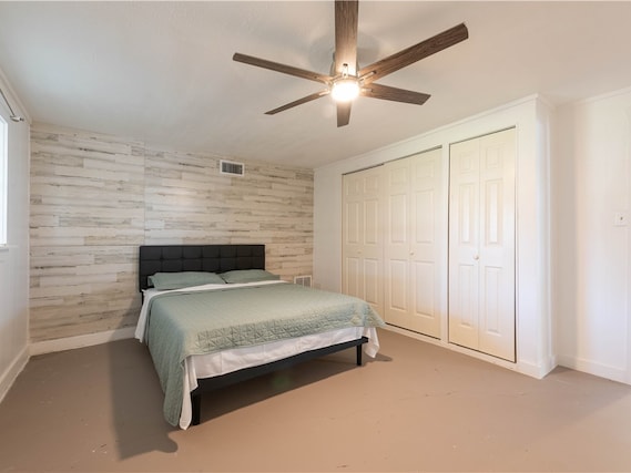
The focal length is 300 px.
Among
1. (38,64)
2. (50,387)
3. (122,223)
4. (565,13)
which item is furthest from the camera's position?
(122,223)

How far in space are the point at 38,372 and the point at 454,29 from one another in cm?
396

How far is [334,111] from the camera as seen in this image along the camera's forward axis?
2802mm

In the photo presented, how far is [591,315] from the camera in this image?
268 cm

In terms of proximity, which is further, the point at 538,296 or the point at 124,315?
the point at 124,315

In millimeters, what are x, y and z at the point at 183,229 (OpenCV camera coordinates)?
(-1743, -88, 3957)

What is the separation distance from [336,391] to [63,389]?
216cm

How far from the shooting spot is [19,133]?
2673 mm

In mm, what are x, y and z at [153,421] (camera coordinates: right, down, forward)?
(-1070, 1222, 1978)

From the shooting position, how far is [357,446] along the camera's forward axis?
1750 mm

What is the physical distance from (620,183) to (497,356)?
1.80m

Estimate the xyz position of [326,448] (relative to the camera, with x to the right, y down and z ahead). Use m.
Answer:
(0.06, 1.22, 1.74)

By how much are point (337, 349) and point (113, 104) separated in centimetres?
291

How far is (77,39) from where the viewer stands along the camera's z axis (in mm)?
1759

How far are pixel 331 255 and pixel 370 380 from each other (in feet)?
8.17

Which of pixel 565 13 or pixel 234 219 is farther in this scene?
pixel 234 219

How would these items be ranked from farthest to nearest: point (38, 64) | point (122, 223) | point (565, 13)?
point (122, 223), point (38, 64), point (565, 13)

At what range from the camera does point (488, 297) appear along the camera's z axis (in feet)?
9.70

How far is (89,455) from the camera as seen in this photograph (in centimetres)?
166

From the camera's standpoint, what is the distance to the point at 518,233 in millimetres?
2733

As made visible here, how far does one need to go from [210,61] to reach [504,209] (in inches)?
108

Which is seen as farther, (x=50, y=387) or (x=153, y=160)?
(x=153, y=160)

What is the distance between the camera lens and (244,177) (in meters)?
4.45
